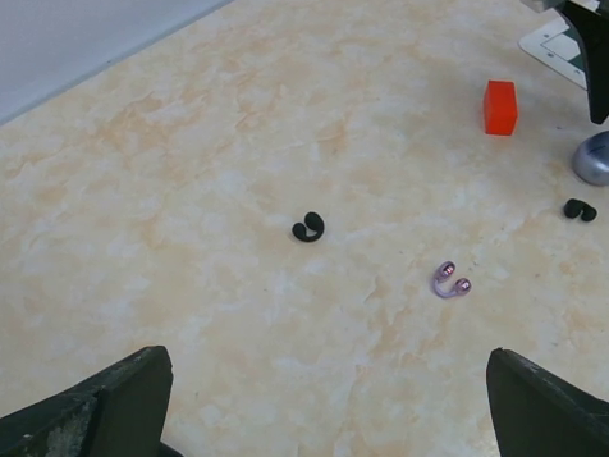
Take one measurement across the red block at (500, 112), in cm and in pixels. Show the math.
True span ≈ 5.4 cm
Endpoints: (500, 81), (500, 135)
Span in pixels = 135 − 81 = 54 px
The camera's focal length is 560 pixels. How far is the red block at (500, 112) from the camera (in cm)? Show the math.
Depth = focal length × true span ÷ span in pixels = 560 × 5.4 ÷ 54 = 56.0 cm
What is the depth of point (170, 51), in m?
0.61
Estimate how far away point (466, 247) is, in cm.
46.3
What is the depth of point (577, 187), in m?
0.50
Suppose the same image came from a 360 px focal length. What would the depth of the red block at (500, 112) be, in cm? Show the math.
Depth = focal length × true span ÷ span in pixels = 360 × 5.4 ÷ 54 = 36.0 cm
